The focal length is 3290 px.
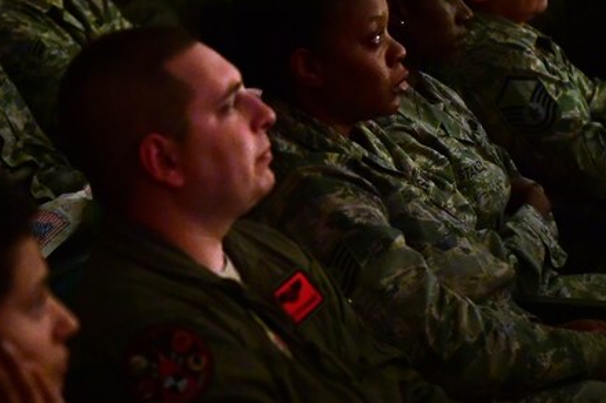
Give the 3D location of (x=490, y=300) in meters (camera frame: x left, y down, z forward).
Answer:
(-0.26, 0.14, 4.62)

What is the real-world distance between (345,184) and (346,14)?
0.34 meters

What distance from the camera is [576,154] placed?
6084mm

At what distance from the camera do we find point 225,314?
350cm

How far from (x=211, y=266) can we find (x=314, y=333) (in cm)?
19

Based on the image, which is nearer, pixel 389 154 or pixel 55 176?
pixel 389 154

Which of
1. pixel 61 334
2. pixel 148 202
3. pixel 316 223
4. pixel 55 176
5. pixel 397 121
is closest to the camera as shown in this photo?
pixel 61 334

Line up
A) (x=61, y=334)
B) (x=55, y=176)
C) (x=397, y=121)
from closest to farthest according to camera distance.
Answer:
(x=61, y=334), (x=397, y=121), (x=55, y=176)

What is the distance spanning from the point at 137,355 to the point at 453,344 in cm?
103

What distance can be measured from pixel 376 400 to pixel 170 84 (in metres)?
0.45

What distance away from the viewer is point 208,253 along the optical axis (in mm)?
3629

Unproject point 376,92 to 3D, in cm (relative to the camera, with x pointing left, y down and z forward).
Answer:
(-10, -15, 468)

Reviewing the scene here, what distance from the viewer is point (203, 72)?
3655 millimetres

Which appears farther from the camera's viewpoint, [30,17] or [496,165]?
[30,17]

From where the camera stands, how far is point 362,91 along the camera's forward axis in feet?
15.3

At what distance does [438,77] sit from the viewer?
6.14m

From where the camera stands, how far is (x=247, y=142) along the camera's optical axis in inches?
144

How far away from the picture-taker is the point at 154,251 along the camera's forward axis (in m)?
3.52

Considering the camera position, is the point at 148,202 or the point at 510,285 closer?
the point at 148,202

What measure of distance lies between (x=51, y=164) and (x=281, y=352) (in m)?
2.80

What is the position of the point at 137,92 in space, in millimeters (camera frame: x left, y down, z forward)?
(183, -120, 3626)

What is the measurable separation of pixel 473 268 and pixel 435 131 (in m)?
0.75

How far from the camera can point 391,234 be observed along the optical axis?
4.29 m
